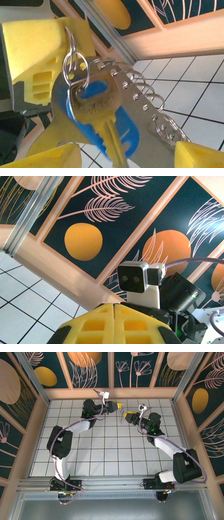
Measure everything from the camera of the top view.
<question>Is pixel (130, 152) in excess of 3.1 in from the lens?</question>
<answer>yes</answer>
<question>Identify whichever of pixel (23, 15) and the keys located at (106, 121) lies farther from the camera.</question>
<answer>pixel (23, 15)</answer>
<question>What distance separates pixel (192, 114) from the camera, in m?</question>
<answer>0.459</answer>
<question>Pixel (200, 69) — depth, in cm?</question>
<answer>54.9</answer>
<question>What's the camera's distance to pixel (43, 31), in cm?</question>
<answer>10.4</answer>
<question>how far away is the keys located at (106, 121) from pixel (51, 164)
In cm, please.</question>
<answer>4.1</answer>
